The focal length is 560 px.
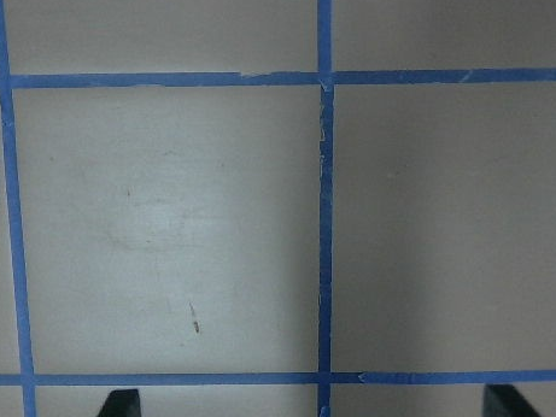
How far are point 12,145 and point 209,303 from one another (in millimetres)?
194

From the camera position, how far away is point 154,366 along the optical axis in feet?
1.500

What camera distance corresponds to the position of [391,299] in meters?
0.449

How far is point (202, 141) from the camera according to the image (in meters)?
0.422

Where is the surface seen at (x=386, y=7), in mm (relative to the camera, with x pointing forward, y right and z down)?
(405, 79, -147)

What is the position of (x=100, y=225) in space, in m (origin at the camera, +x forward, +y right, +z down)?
(0.434, -0.138, 0.014)

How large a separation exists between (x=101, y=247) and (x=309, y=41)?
22.5cm

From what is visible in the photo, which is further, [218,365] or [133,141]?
[218,365]

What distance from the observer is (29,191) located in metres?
0.427

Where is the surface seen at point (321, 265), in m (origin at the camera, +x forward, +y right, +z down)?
(0.443, 0.034, 0.045)

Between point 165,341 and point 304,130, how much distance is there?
0.666 ft

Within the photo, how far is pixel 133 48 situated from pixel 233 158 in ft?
0.360

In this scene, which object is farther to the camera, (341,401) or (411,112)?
(341,401)

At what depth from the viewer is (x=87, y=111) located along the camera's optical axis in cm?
41.6

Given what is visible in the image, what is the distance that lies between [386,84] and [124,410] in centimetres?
33.7

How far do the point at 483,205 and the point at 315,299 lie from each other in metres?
0.150

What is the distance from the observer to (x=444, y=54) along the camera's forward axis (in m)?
0.412

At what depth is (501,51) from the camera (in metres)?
0.412

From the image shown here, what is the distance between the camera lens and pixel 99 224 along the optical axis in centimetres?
43.4

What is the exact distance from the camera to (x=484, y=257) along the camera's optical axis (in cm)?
44.3
